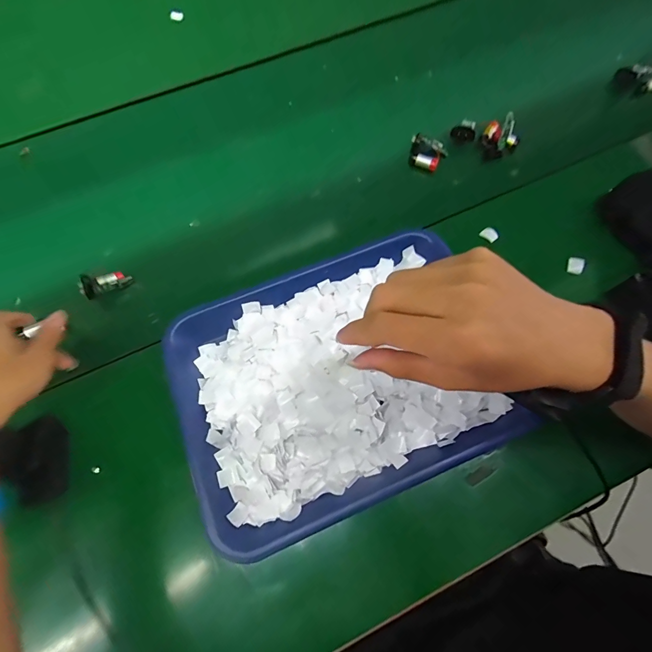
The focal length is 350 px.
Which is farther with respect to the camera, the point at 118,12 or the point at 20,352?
the point at 118,12

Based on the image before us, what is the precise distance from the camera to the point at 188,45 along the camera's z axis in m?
0.630

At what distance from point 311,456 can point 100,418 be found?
11.62 inches

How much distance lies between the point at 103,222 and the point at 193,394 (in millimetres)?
554

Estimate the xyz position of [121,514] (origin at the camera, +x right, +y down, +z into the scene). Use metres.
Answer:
(-0.245, 0.227, 0.421)

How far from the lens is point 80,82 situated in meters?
0.626

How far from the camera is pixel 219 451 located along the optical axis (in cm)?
34.6

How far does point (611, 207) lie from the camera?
1.443 ft

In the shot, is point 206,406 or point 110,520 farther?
point 110,520

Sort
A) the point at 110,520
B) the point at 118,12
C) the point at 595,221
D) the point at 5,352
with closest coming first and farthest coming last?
the point at 5,352 < the point at 110,520 < the point at 595,221 < the point at 118,12

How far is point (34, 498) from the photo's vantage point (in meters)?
0.289

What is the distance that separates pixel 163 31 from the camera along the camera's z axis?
2.033ft

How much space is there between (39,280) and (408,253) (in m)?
0.769

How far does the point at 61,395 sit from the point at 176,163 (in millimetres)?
503

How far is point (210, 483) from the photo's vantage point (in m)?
0.328

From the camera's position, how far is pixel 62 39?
60.9 centimetres

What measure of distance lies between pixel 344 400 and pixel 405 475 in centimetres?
9.3

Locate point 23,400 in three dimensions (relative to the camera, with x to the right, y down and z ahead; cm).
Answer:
(-24.9, 6.1, 28.9)

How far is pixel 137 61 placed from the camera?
2.077ft

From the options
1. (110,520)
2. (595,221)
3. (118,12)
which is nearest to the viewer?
(110,520)

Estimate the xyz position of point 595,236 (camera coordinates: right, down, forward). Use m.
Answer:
(0.353, -0.117, 0.460)

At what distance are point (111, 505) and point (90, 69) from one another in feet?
2.369

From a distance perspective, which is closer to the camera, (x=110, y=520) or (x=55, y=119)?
(x=110, y=520)
